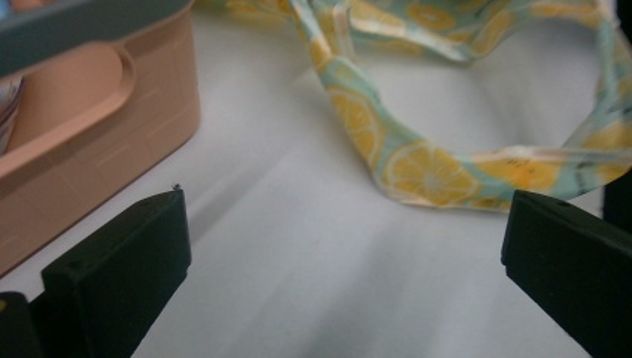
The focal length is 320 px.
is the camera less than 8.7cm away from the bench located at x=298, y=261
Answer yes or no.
no
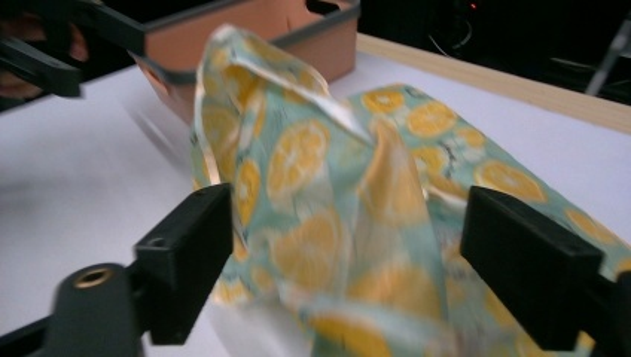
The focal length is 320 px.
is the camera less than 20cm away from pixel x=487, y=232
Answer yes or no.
yes
